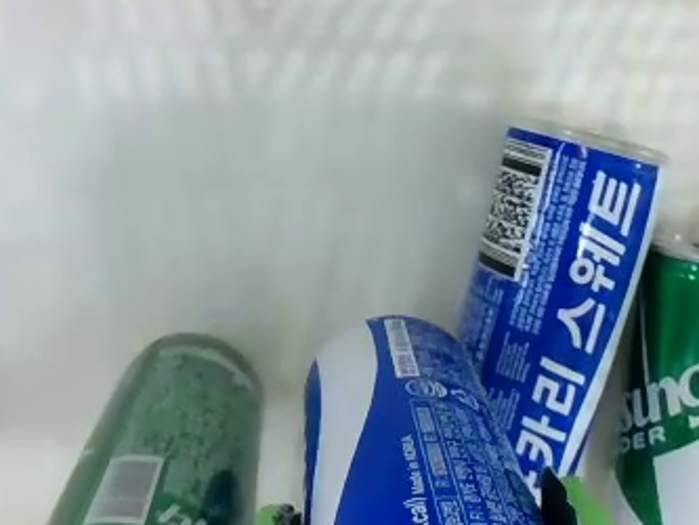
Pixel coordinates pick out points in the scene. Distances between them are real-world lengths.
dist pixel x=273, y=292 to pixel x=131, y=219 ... 5.5 cm
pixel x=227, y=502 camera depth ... 18.2 cm
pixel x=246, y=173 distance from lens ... 25.1 cm
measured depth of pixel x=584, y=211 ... 20.7 cm
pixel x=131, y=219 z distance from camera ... 25.3 cm
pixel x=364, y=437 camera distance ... 14.7 cm
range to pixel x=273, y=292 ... 26.1 cm
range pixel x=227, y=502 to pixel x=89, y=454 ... 4.3 cm
